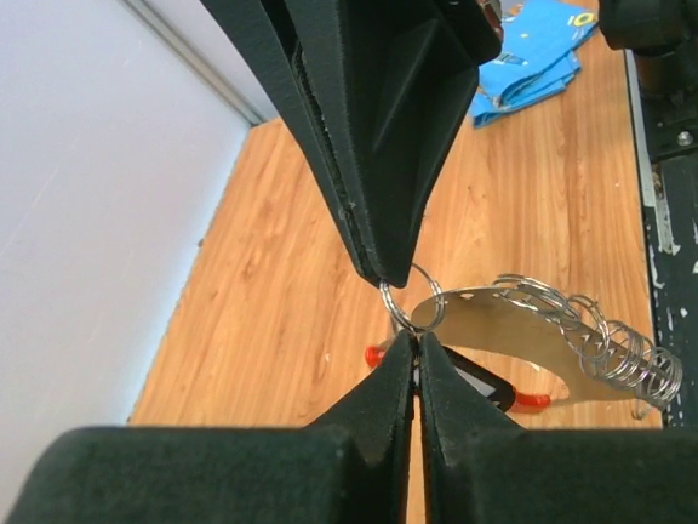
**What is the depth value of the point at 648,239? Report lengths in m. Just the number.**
0.445

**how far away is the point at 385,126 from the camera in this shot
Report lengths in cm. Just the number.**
14.5

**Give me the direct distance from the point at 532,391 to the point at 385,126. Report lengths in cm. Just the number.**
35.6

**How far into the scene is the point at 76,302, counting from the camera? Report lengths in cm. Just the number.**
79.9

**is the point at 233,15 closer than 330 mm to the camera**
Yes.

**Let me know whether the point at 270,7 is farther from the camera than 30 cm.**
No.

